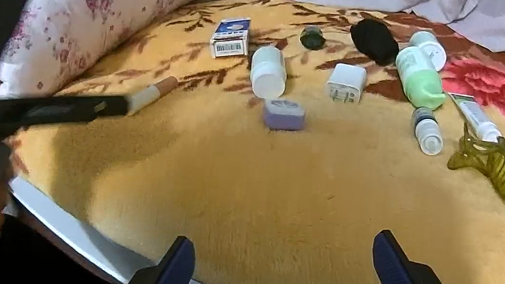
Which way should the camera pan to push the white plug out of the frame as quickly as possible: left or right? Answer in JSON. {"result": "left"}
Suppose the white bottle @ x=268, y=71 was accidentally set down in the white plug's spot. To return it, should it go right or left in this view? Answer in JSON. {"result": "left"}
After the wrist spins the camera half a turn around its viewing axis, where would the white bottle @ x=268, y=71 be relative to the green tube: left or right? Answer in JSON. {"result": "right"}
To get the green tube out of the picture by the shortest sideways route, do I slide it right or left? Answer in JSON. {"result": "right"}
